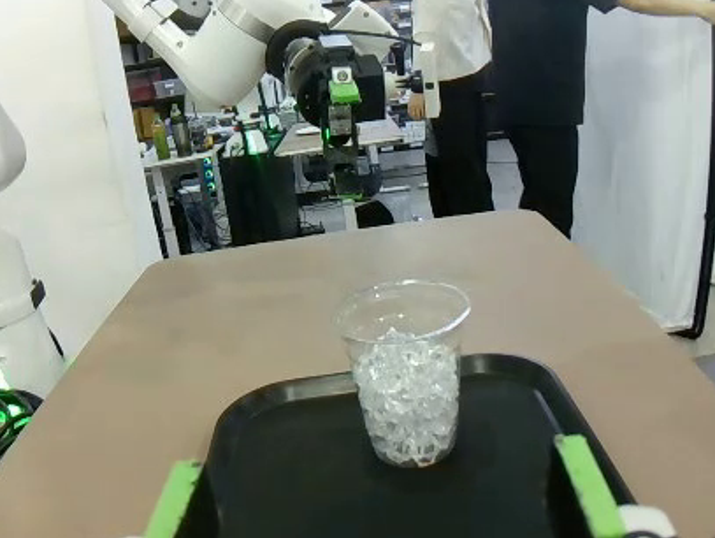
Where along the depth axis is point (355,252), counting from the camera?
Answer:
83.8 centimetres.
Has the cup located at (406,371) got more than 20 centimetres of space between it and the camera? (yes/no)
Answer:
Yes.
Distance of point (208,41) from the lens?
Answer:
67.6 centimetres.
